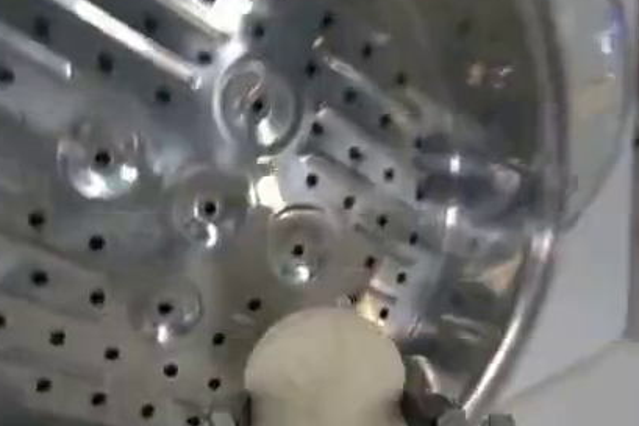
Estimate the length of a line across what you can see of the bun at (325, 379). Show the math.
Physical span ≈ 6.5 cm
Edge pixels: (244, 379), (405, 379)
Span in the image = 405 - 244 = 161 px
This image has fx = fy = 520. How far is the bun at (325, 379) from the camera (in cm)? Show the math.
Distance = focal length · physical span / span in the image = 520 · 6.5 / 161 = 21.0 cm
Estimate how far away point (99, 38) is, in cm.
20.0
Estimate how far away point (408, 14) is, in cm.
25.4
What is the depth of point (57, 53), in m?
0.196
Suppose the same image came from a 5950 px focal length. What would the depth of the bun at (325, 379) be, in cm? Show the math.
Distance = focal length · physical span / span in the image = 5950 · 6.5 / 161 = 240.2 cm
